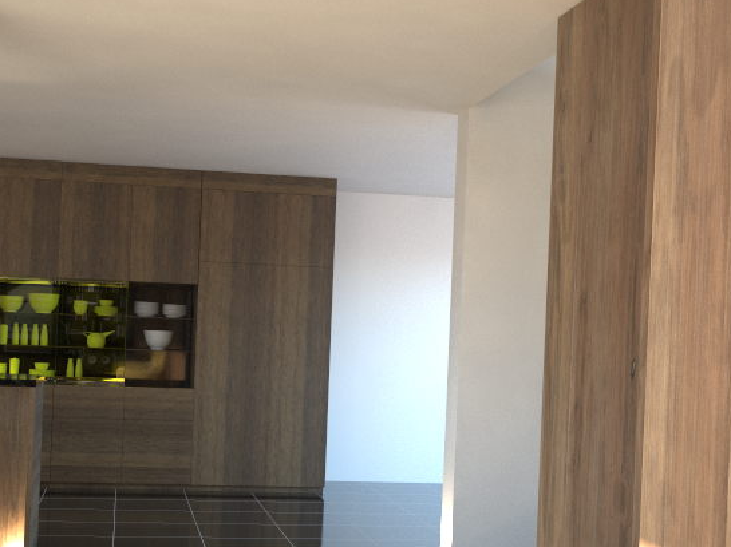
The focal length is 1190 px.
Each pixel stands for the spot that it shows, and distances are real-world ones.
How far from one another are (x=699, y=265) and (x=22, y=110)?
6.25m

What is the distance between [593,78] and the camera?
4539mm

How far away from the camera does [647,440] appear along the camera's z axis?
6.70 ft

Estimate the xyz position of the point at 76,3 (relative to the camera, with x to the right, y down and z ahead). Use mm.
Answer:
(-1199, -1121, 4954)

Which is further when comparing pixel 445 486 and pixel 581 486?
pixel 445 486

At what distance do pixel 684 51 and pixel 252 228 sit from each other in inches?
321

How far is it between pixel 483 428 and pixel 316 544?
150cm

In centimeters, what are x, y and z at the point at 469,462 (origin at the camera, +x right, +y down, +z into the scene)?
(60, 109, 681)

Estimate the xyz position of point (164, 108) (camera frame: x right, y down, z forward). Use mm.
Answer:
(-1228, -1000, 7251)

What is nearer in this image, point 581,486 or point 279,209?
point 581,486

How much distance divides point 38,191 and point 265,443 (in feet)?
9.21

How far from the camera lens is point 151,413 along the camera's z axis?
32.0 ft

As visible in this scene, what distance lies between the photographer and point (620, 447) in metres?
4.10

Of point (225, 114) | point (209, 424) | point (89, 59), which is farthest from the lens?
point (209, 424)

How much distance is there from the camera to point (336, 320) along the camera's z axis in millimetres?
11011

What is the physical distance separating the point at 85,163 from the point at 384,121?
11.1ft

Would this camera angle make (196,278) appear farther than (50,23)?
Yes

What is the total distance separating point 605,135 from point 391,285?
680 centimetres

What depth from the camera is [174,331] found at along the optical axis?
10.6 meters

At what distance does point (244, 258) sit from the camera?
9.98 metres

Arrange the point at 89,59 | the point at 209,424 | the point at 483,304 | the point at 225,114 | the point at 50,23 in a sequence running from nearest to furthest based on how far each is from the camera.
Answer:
the point at 50,23
the point at 89,59
the point at 483,304
the point at 225,114
the point at 209,424

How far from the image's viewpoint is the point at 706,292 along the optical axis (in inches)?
73.6

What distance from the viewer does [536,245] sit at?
6.90m
